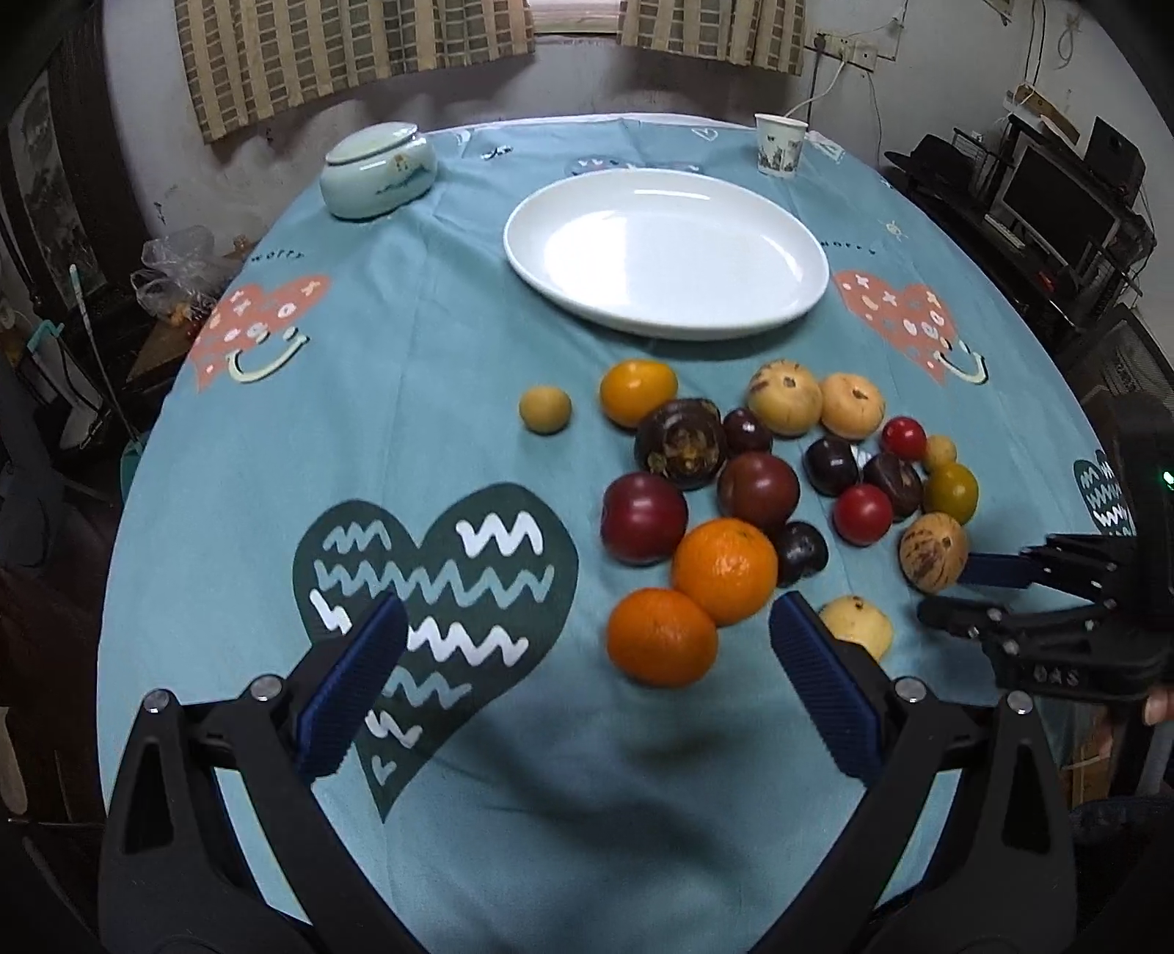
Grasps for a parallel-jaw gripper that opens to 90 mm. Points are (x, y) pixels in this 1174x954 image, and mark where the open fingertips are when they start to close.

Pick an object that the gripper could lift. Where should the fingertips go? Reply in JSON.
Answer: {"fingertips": [[507, 423], [583, 398]]}

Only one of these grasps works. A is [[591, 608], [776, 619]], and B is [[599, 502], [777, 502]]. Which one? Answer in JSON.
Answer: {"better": "A", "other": "blocked"}

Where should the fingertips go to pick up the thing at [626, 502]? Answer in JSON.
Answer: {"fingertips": [[599, 584], [784, 575]]}

